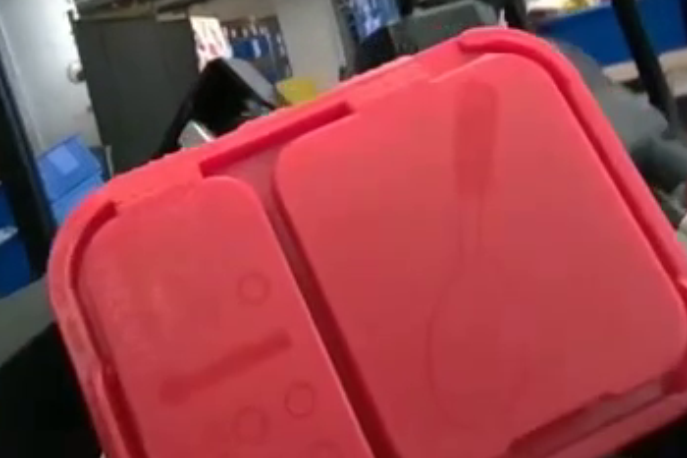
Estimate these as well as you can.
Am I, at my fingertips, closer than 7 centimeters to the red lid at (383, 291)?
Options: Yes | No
Yes

